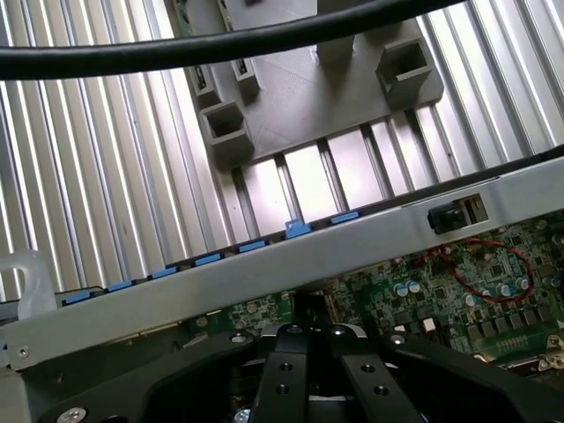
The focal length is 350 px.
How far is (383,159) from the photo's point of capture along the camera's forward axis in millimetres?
295

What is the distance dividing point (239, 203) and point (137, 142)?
0.368 ft

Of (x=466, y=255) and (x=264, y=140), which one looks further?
(x=264, y=140)

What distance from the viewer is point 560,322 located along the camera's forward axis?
24.8 cm

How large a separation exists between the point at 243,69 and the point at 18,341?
239 mm

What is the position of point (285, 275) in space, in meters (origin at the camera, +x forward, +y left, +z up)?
(0.121, -0.001, -0.021)

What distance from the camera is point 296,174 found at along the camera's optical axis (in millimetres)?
299

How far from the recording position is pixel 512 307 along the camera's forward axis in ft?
0.83

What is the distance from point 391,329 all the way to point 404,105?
0.18 meters

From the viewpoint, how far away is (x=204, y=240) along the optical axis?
299 mm

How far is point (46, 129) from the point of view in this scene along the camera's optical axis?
326 millimetres

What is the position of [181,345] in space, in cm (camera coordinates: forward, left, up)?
(26.8, 7.7, -10.1)

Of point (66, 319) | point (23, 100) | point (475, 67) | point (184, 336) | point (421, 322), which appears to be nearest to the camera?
point (66, 319)

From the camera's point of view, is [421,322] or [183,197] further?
[183,197]

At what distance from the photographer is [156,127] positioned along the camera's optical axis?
31.6 centimetres

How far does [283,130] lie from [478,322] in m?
0.21

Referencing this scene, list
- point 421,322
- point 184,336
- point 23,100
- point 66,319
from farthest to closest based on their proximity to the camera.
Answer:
1. point 23,100
2. point 184,336
3. point 421,322
4. point 66,319

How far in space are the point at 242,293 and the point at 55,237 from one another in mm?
270

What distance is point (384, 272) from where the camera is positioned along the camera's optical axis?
0.27m

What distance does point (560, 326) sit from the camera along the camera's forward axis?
0.814 ft

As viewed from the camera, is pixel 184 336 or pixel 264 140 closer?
pixel 184 336

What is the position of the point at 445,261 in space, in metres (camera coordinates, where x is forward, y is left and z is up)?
(0.260, -0.124, -0.035)

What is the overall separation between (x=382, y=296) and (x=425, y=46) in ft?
0.62
